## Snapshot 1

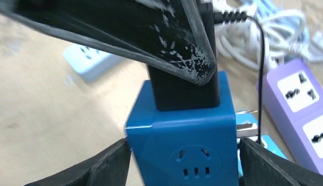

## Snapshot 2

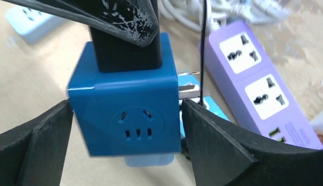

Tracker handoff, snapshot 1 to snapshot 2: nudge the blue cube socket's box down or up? up
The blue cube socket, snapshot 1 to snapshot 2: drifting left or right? left
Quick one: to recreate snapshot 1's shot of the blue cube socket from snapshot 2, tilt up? yes
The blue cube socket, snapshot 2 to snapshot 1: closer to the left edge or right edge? right edge
